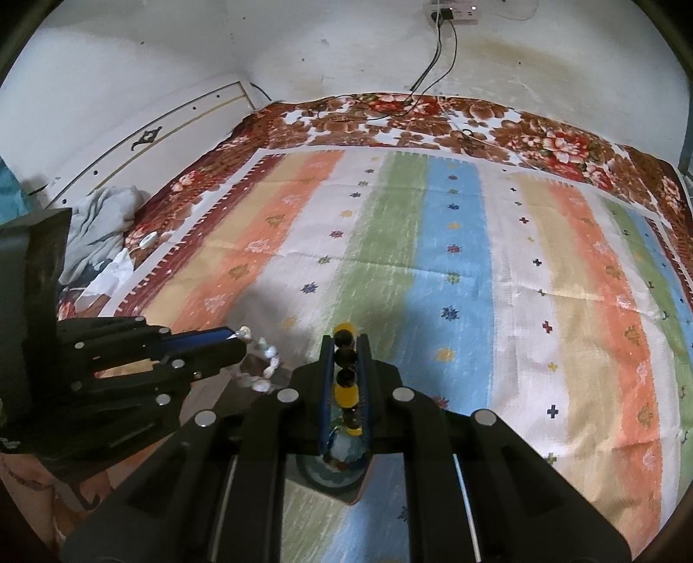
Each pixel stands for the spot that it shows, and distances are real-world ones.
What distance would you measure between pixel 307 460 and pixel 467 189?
0.54 metres

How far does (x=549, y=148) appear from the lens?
0.58 metres

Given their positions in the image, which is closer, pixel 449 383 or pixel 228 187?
pixel 449 383

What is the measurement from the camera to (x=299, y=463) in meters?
0.21

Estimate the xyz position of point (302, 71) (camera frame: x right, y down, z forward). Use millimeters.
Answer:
(-195, -933, 906)

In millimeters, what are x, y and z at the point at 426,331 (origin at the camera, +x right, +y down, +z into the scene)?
(96, 61, 304)

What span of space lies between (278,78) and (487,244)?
1199mm

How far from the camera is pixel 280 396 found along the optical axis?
0.08 m

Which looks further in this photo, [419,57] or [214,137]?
[214,137]

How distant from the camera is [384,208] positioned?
47.2 cm

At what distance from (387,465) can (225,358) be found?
18.0cm

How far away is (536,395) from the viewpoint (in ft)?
0.72

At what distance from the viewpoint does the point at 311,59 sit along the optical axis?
851 mm

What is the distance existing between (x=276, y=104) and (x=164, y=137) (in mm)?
531

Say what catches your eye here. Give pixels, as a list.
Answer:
- yellow-and-black bead bracelet (345, 355)
- crumpled grey cloth (100, 225)

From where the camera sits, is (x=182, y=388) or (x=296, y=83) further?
(x=296, y=83)

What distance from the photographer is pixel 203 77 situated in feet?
2.58

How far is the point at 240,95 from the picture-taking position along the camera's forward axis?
972mm
